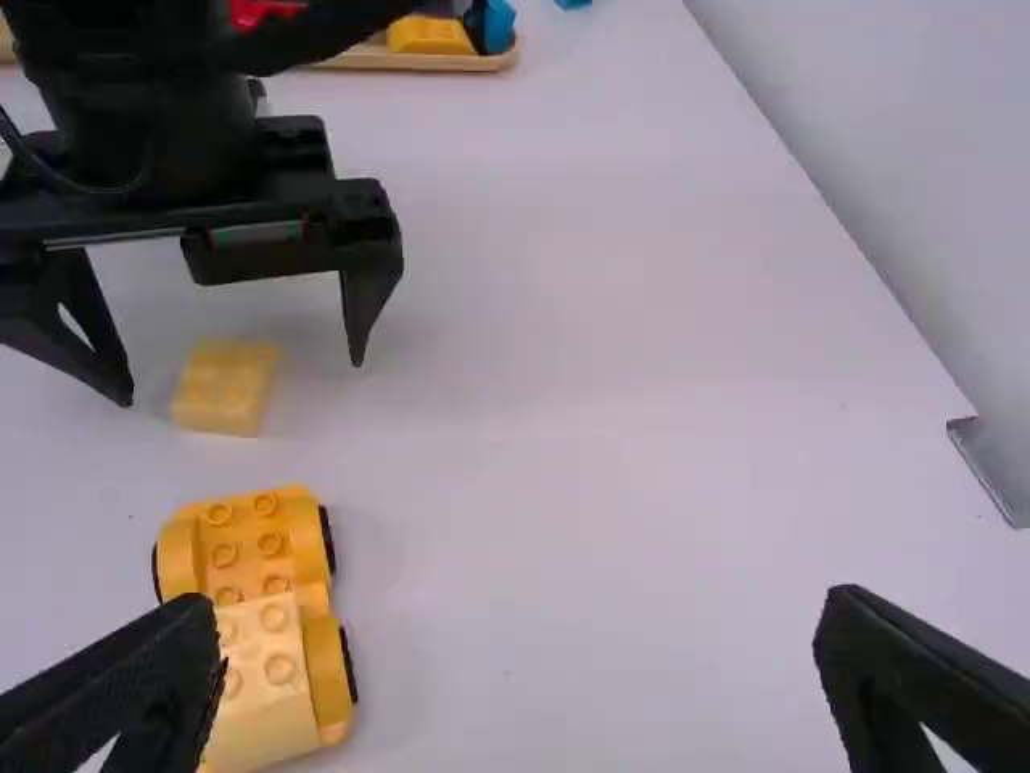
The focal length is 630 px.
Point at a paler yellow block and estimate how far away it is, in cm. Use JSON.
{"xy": [222, 390], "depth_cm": 26.8}
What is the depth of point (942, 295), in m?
0.404
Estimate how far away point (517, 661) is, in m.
0.247
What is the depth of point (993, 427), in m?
0.374
